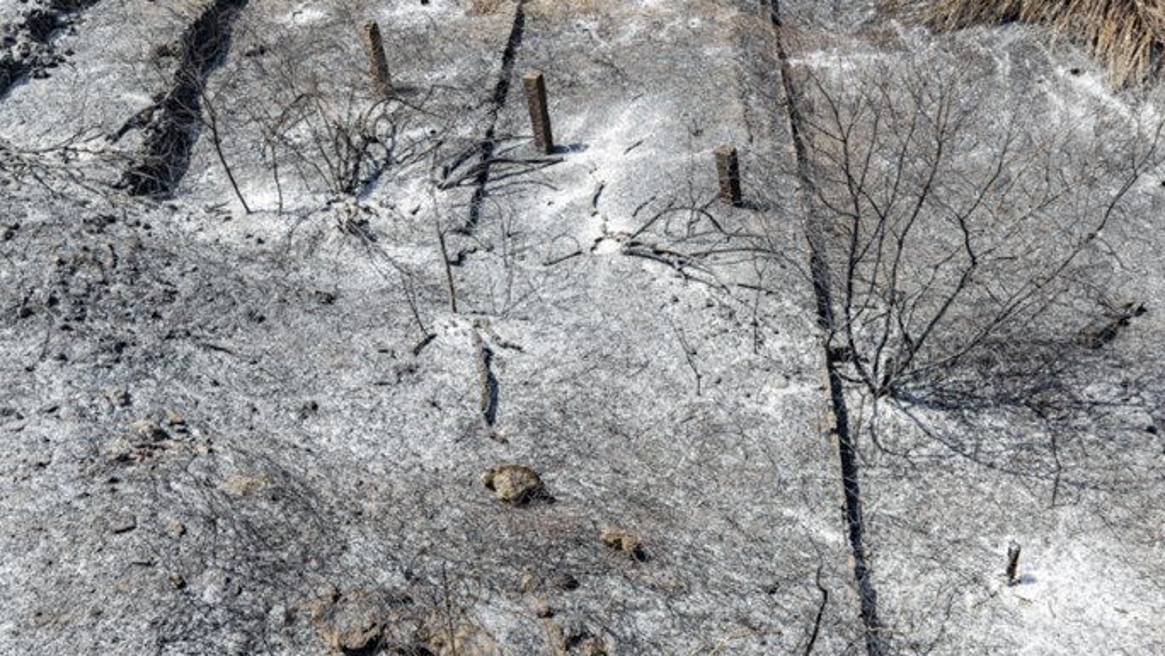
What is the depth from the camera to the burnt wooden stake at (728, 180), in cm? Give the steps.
Edge pixels: (726, 145), (732, 206)
Physical size parallel to the image plane ~ 31.8 cm
Size in pixels = sqrt((732 - 726)**2 + (206 - 145)**2) = 61 px
Focal length ~ 1170 px
Depth = focal length * physical size / size in pixels = 1170 * 31.8 / 61 = 609.9 cm
